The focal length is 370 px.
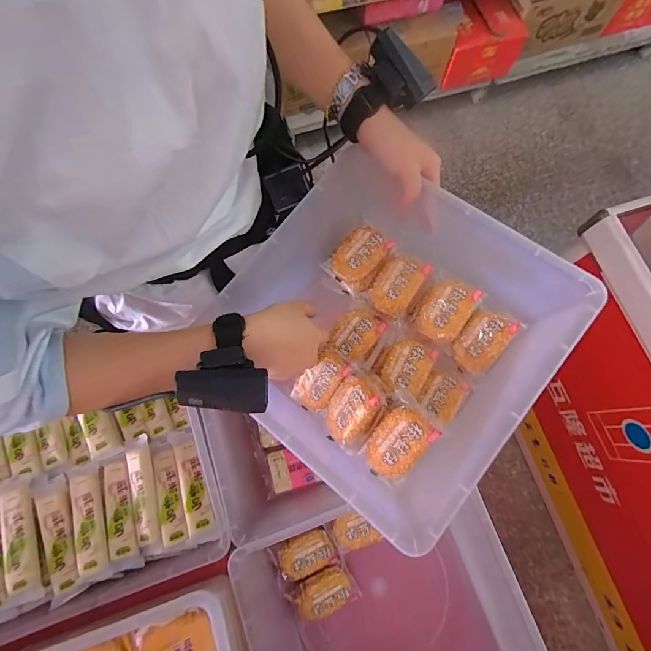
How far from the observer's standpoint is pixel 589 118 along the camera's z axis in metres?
1.675

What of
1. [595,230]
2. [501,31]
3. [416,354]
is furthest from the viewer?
[501,31]

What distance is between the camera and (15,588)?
39.9 cm

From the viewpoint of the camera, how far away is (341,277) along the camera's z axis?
480 mm

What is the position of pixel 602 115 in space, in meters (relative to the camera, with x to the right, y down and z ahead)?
(1.270, -0.961, 1.689)

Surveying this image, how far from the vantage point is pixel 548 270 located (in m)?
0.364

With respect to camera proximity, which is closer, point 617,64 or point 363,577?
point 363,577

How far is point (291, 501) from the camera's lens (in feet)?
1.722

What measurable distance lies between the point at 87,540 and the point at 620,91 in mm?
2544

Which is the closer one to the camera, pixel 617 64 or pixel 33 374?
pixel 33 374

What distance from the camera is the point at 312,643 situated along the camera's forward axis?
500 mm

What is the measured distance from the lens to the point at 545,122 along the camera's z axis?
1.699 meters

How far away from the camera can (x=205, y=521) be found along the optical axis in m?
0.440

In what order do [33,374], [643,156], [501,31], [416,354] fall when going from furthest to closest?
1. [643,156]
2. [501,31]
3. [416,354]
4. [33,374]

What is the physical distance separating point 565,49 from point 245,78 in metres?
2.009

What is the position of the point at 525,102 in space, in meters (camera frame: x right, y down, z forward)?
(0.935, -1.047, 1.729)

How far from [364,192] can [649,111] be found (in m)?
2.084

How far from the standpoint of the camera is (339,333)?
0.459 metres

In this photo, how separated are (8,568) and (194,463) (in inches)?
8.52

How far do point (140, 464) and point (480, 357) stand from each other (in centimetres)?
43.4

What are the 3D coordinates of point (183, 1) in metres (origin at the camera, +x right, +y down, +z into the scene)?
(-0.078, -0.178, 0.203)

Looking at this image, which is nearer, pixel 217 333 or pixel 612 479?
pixel 217 333

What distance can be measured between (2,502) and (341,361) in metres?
0.434
